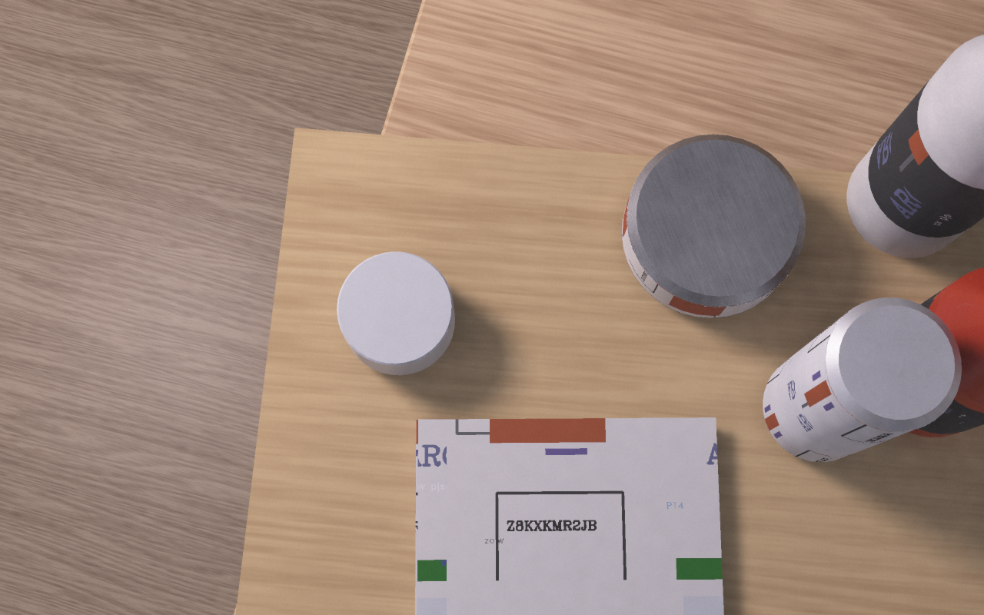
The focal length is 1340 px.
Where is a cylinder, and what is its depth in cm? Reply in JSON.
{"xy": [397, 313], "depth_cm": 63.0}
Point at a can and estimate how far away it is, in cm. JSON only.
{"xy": [863, 381], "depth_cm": 51.8}
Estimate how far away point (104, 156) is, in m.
1.47
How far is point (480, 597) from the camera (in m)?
0.62
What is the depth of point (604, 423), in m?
0.64
